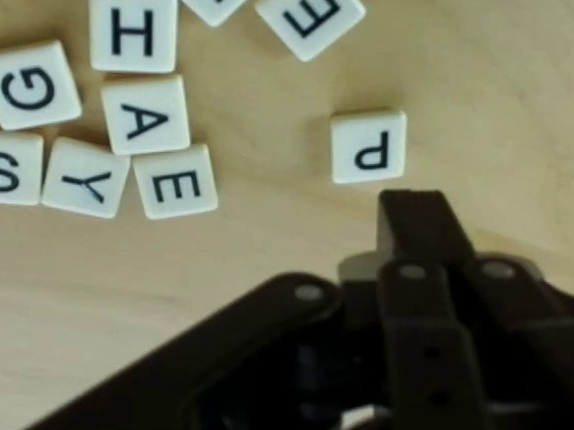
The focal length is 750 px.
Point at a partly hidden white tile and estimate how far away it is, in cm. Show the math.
Pixel: (86, 177)
Edge pixels: (47, 170), (124, 187)
Size in pixels = √((124 - 47)² + (187 - 170)²) = 79 px
Actual size ≈ 1.9 cm
Depth = focal length · actual size / size in pixels = 750 · 1.9 / 79 = 18.0 cm
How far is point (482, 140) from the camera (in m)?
0.199
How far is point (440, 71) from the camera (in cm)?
18.6
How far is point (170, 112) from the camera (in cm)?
17.7
